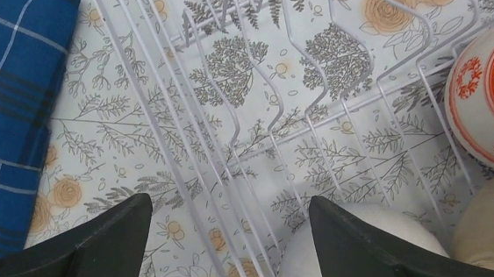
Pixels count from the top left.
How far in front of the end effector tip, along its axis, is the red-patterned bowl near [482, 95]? 85 mm
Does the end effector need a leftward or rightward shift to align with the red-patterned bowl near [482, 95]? right
